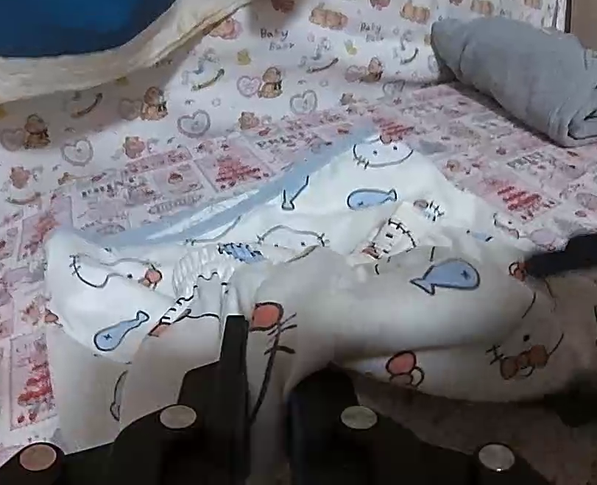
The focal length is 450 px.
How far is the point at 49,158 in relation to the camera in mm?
409

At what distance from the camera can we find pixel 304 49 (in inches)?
18.29

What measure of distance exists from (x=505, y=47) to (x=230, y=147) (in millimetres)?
339

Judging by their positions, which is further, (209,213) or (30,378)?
(209,213)

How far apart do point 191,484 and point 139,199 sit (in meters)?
0.322

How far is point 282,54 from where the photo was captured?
459 mm

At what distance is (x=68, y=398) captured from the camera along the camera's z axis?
0.190m

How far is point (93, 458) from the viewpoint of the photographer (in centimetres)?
7.1

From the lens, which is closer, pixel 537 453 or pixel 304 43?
pixel 537 453

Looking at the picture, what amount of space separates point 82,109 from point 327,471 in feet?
1.410

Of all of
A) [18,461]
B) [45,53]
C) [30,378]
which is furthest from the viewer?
[45,53]

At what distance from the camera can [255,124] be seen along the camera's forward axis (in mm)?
494

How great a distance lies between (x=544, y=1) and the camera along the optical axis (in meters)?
0.592

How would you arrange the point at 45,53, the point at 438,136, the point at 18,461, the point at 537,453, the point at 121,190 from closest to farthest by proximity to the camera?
the point at 18,461
the point at 537,453
the point at 45,53
the point at 121,190
the point at 438,136

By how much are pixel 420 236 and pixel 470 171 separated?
0.452 ft

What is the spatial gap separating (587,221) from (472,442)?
215 millimetres

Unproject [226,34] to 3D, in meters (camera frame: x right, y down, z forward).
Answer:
(-0.071, -0.212, 0.423)

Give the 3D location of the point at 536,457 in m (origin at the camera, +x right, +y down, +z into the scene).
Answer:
(0.105, 0.094, 0.162)

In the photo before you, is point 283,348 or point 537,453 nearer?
point 283,348

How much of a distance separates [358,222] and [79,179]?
0.921ft

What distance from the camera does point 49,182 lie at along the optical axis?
1.372 ft

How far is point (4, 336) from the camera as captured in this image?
24.3 cm

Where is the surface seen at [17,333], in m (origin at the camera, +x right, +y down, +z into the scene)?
(-0.177, 0.061, 0.245)
